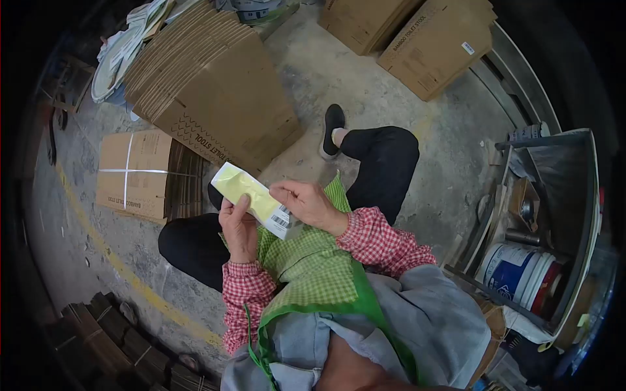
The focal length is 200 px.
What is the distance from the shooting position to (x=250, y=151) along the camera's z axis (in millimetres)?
650

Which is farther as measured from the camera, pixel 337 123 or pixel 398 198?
pixel 337 123

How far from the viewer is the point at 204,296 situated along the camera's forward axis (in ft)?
2.617

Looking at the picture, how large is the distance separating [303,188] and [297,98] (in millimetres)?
632

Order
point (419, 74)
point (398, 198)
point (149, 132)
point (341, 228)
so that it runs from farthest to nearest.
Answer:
point (419, 74) > point (149, 132) > point (398, 198) > point (341, 228)

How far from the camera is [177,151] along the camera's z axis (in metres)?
0.567

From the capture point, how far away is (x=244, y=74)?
40.2 centimetres

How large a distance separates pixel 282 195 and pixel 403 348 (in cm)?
27.1

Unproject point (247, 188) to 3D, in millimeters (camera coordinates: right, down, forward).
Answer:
(-127, -23, 343)

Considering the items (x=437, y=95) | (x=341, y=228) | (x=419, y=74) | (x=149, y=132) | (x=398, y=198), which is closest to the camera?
(x=341, y=228)

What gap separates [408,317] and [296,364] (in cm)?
14.0

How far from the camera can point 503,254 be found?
603 mm

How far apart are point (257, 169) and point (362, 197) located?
0.483 meters

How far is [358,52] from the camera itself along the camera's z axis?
783 millimetres

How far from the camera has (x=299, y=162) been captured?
0.814 meters

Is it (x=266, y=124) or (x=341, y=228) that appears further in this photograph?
(x=266, y=124)

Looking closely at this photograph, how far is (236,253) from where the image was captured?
13.35 inches

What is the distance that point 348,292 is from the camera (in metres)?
0.253

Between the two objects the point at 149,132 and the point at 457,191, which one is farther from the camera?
the point at 457,191

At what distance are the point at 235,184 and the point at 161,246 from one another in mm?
279

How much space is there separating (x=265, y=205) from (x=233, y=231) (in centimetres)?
7.6

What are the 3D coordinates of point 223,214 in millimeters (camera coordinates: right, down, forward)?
(-182, 25, 352)

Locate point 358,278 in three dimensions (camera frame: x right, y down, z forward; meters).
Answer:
(0.059, 0.117, 0.284)
